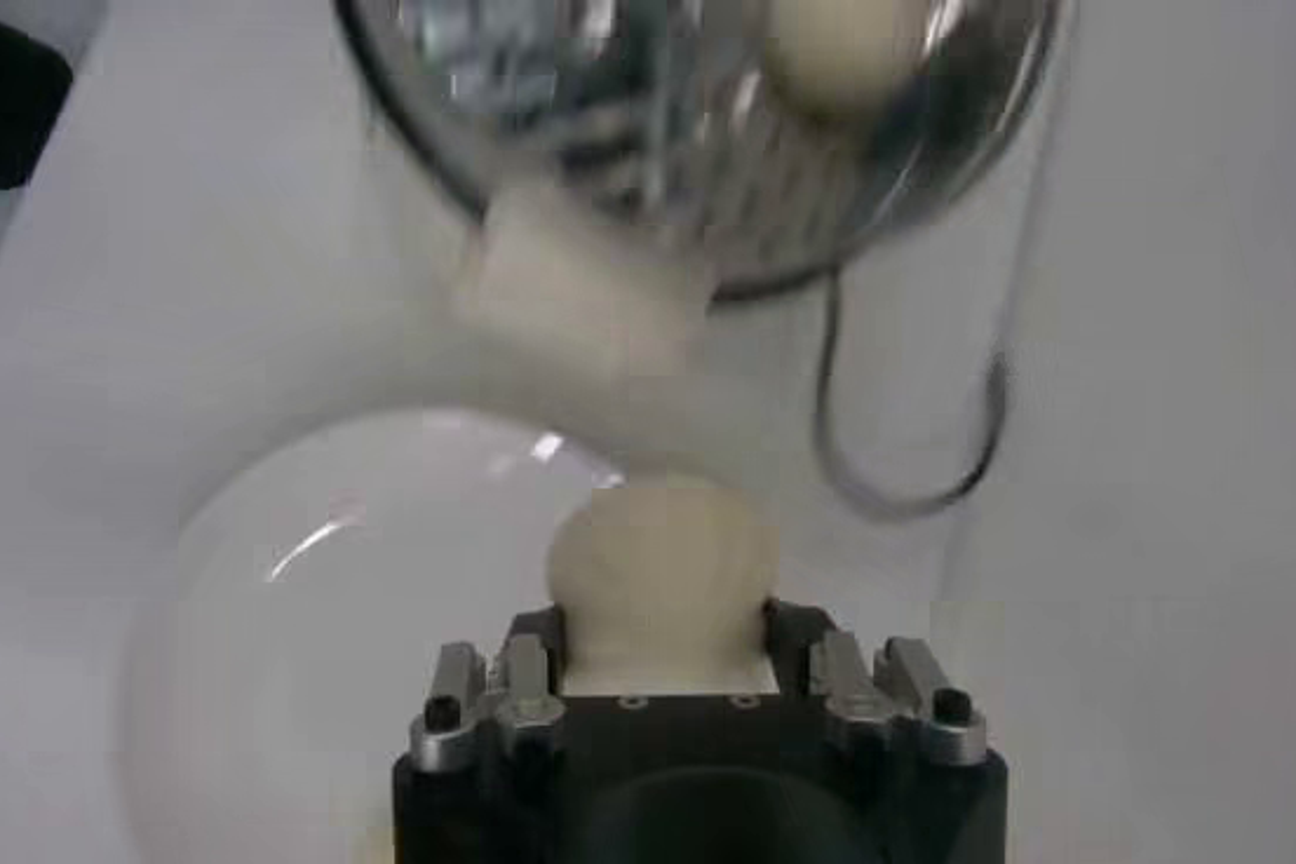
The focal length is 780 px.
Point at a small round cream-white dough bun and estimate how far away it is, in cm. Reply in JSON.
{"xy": [841, 43], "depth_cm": 34.2}
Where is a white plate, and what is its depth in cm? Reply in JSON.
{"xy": [355, 559], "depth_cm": 42.5}
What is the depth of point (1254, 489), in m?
0.368
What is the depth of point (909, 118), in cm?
35.3
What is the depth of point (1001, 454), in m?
0.551
